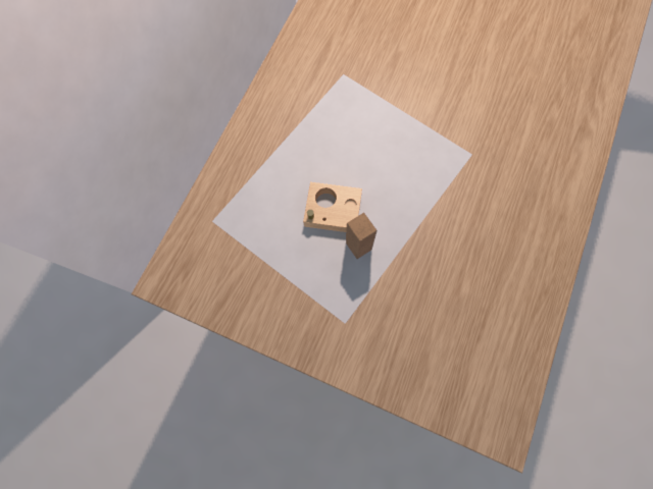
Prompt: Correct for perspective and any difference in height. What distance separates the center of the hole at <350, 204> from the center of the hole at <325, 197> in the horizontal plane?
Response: about 0.046 m

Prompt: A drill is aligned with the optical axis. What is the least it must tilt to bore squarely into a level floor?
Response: about 17 deg

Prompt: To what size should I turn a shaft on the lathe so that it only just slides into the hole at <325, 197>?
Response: about 0.039 m

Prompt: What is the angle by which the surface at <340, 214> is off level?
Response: about 0 deg

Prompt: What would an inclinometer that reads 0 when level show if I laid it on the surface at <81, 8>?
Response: about 90 deg

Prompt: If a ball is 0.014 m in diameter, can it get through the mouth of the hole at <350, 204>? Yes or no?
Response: yes

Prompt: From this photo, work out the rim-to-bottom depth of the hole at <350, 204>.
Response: about 0.006 m

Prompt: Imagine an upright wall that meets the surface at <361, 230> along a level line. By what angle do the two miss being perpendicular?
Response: about 1 deg

